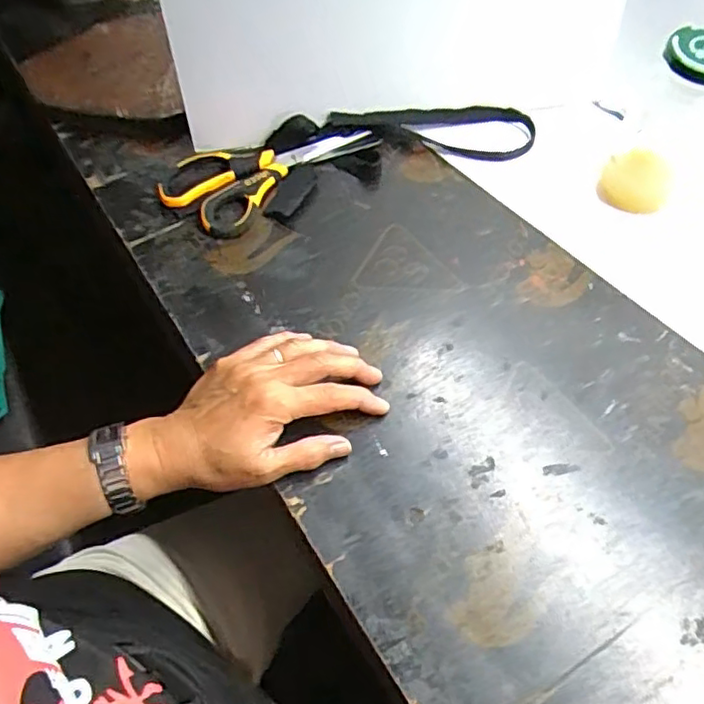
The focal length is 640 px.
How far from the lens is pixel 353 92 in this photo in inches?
32.64

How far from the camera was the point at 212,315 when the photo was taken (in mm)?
512

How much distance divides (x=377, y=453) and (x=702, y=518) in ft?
0.716

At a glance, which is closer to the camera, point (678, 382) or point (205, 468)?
point (205, 468)

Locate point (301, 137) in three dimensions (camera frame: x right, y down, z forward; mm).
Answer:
(-48, -204, 603)

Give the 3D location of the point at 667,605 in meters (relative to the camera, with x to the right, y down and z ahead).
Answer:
(0.194, 0.156, 0.391)

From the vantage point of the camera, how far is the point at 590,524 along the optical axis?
1.366 ft

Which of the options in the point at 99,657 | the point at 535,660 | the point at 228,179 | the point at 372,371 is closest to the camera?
the point at 99,657

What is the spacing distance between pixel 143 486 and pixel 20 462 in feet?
0.259

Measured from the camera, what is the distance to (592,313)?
50.1cm

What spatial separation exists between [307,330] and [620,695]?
1.038 ft

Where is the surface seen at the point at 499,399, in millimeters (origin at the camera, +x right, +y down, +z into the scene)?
(108, 35, 465)

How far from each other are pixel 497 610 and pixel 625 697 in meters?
0.082

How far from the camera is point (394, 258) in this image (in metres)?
0.541

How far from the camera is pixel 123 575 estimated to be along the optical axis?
53.2 cm

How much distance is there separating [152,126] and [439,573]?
500 millimetres

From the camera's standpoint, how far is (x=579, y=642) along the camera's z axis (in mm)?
380

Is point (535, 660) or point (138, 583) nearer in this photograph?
point (535, 660)

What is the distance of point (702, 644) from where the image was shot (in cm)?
37.9

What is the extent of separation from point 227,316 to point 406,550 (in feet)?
0.756

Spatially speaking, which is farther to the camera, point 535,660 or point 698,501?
point 698,501

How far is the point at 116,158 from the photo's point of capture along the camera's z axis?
624 millimetres

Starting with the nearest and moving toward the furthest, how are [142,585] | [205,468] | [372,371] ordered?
[205,468]
[372,371]
[142,585]
